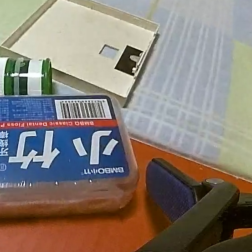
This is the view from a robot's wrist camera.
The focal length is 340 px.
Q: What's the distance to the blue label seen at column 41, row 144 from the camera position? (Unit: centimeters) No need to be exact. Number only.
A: 14
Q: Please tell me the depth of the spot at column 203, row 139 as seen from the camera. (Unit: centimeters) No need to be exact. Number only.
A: 20
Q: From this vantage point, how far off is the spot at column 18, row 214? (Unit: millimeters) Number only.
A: 141
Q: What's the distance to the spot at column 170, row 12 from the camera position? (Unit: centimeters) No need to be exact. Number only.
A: 28
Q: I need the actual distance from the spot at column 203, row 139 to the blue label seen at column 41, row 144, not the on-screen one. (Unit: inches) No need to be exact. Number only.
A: 4
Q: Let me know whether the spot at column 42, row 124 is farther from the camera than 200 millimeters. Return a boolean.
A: false
